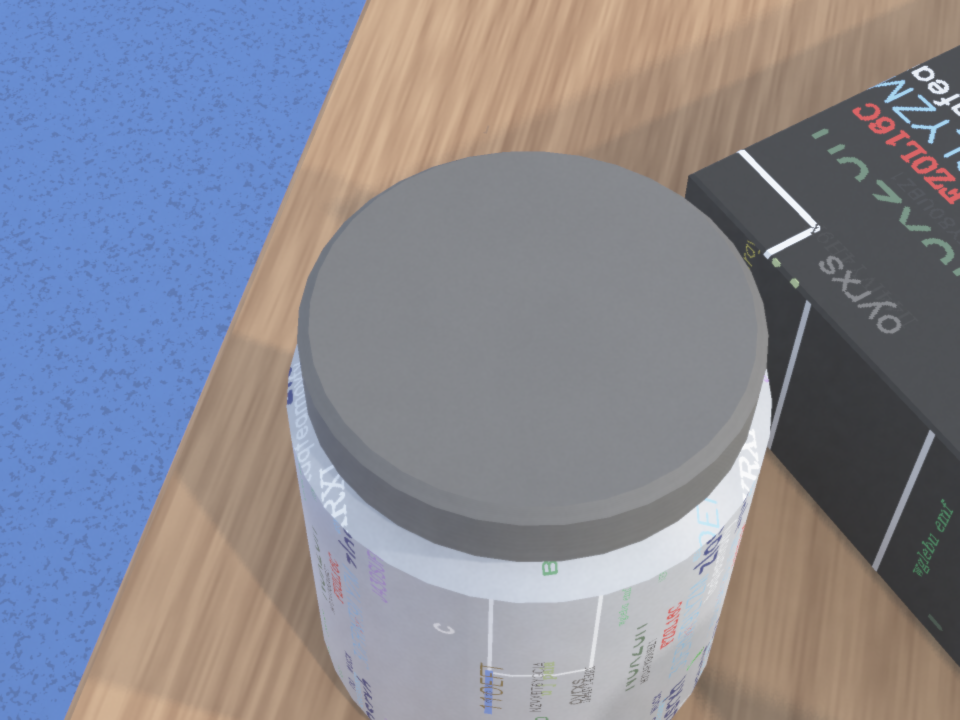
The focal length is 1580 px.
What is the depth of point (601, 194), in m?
0.27
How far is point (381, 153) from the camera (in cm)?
41.0
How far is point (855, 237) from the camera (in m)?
0.32
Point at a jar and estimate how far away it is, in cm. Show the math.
Location: (526, 440)
Endpoints: (291, 435), (769, 435)
Apparent size = 769 - 291 = 478 px
Actual size ≈ 7.9 cm
Distance from the camera = focal length · actual size / apparent size = 1580 · 7.9 / 478 = 26.1 cm
